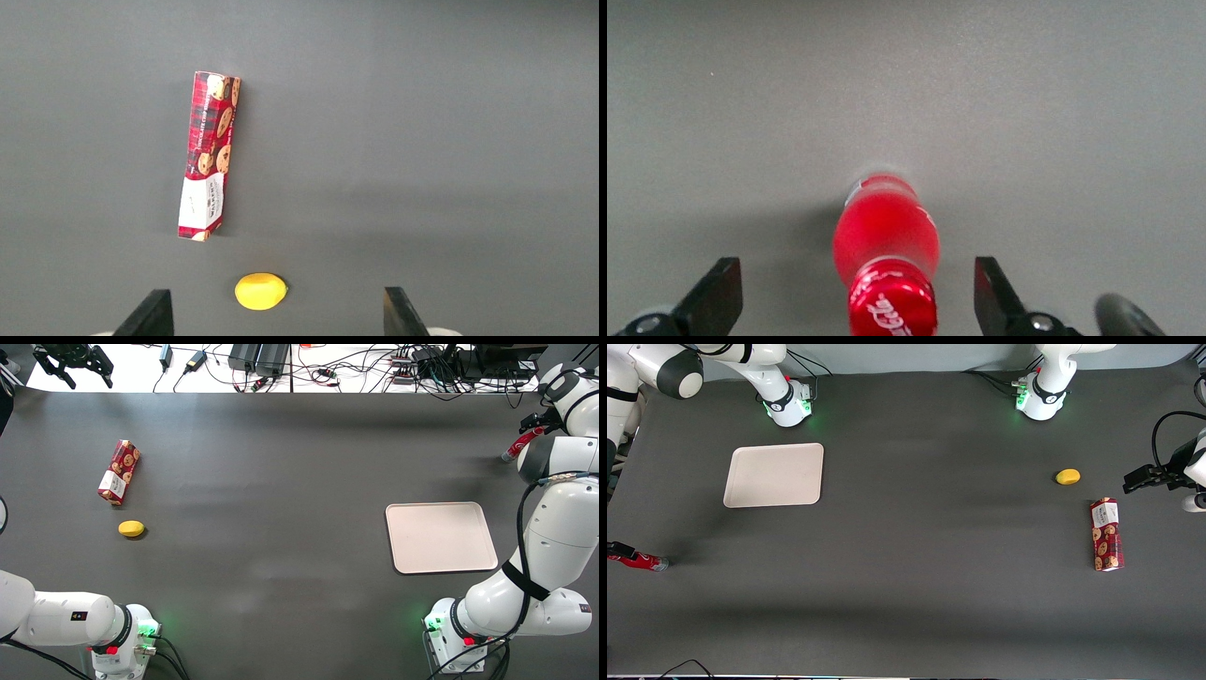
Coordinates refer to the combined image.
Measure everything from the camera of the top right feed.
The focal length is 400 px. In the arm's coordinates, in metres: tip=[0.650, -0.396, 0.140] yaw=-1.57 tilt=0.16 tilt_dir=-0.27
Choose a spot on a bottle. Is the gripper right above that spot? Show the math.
Bottle: at (888, 277)
Spot straight below the gripper: (853, 264)
Gap right in the picture ≈ 0.011 m
Gap up in the picture ≈ 0.009 m (as if seen from straight overhead; perspective puts the point's pixel below the landing spot)
Picture right, in the arm's axes = (cos(yaw), sin(yaw)) = (cos(-1.57), sin(-1.57)) = (0.001, -1.000)
Picture up, in the arm's axes = (-sin(yaw), cos(yaw)) = (1.000, 0.001)
Move = gap right * picture right + gap up * picture up = 0.011 * (0.001, -1.000) + 0.009 * (1.000, 0.001) = (0.009, -0.011) m
Target = tip + move = (0.650, -0.396) + (0.009, -0.011) = (0.659, -0.407) m
Distance to move = sqrt(0.009^2 + (-0.011)^2) = 0.014 m
Lined up (within 0.02 m)? 0.014 < 0.02, so yes
